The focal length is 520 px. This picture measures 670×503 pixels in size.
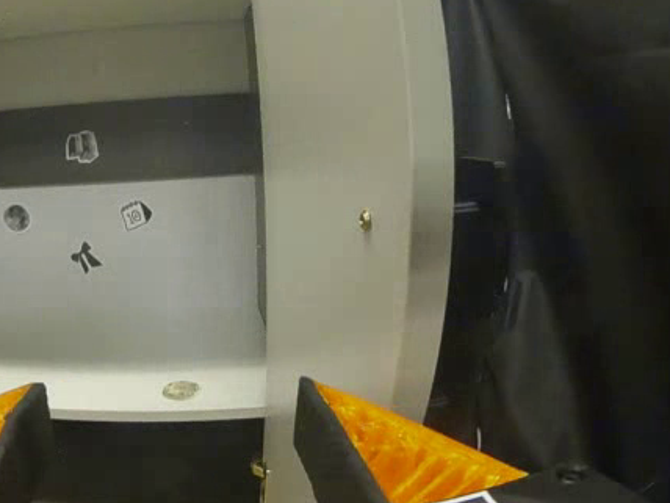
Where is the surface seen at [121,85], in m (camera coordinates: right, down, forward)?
(-0.261, -0.237, 0.557)

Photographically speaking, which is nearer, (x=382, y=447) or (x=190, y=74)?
(x=382, y=447)

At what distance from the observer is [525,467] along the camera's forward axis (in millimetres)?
954

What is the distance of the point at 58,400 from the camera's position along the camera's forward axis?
0.426 m

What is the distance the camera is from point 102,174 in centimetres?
58.5

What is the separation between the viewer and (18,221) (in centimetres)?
57.0

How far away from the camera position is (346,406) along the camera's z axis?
14.5 cm

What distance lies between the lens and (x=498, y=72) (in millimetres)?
959

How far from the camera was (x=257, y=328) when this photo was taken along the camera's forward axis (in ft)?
2.087

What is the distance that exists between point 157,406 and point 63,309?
28.3 cm

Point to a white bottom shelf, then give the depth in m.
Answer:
[58,381], 0.457 m

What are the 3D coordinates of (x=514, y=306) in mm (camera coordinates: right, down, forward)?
(386, 138, 1024)

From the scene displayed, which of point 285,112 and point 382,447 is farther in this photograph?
point 285,112

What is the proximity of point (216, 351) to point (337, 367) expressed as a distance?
0.366 meters

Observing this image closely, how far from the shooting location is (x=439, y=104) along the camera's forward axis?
0.467ft

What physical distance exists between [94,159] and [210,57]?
0.213 meters

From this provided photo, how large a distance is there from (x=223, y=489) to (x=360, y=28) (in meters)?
0.650

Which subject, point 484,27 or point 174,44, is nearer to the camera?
point 174,44
